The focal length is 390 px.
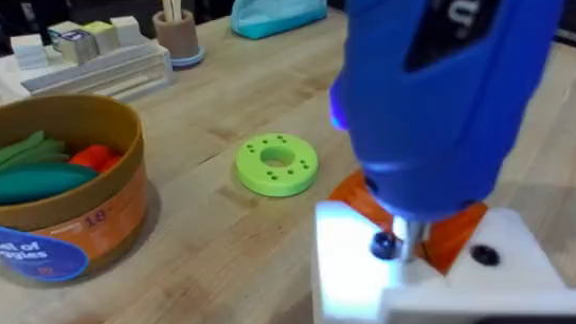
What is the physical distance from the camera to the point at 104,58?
49.5 centimetres

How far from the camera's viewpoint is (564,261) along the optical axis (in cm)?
35.3

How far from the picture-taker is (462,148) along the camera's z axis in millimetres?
107

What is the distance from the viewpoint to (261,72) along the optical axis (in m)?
0.597

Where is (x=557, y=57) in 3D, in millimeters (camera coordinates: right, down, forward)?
(508, -197, 711)

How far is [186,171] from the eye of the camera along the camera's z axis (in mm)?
418

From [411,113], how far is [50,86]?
1.560 feet

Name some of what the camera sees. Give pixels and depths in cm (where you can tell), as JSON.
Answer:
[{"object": "white holder", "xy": [426, 285]}, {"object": "dark screw", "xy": [385, 246]}, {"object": "bucket", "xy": [67, 210], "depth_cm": 25.7}]

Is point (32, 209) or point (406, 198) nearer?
point (406, 198)

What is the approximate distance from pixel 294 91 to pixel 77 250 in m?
0.361

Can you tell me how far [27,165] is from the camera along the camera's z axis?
0.888 ft

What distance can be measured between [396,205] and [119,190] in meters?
0.222

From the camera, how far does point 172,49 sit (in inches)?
22.60

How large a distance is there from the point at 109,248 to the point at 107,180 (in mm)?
69

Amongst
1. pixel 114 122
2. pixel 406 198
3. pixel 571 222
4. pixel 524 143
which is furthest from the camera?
pixel 524 143

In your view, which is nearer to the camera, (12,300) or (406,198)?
(406,198)

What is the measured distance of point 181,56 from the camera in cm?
58.2

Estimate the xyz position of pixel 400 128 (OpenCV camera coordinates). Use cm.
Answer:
(3.2, -1.0, 11.0)
